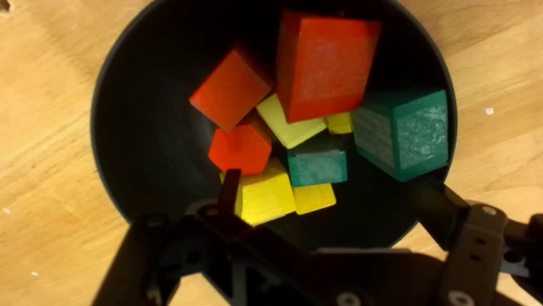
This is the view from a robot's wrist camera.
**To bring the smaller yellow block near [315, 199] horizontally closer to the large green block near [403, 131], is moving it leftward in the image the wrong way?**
Yes

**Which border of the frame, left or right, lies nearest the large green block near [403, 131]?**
Right

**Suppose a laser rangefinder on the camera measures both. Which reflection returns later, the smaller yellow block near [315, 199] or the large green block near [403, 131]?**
The smaller yellow block

